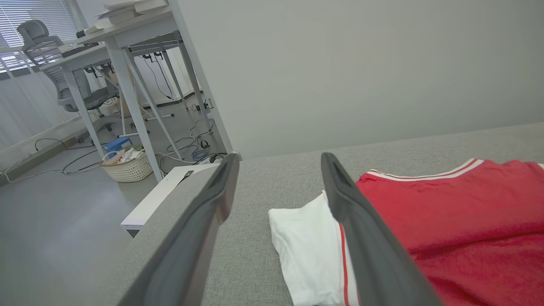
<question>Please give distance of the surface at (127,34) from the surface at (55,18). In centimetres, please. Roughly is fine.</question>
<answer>approx. 273cm</answer>
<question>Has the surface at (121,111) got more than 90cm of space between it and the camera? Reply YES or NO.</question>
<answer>YES</answer>
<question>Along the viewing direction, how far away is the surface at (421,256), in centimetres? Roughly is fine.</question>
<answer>approx. 19cm</answer>
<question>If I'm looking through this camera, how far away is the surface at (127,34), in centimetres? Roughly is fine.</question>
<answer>approx. 78cm</answer>
